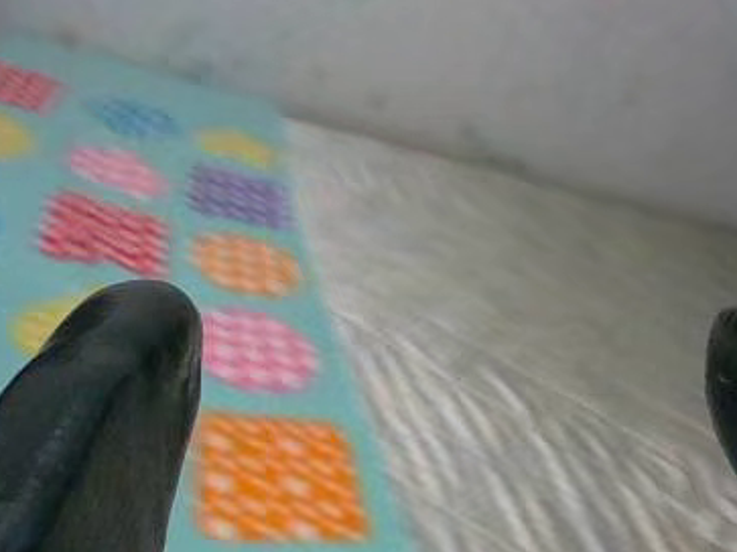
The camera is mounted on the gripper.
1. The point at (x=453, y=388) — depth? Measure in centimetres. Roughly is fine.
83 centimetres.
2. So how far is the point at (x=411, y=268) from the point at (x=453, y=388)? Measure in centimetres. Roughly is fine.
24 centimetres.
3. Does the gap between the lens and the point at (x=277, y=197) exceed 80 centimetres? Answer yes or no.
Yes.
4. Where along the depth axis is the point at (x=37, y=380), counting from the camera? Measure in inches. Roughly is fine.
3 inches.
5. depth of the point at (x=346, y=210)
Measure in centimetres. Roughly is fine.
113 centimetres.
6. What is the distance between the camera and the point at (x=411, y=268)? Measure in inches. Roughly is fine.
41 inches.
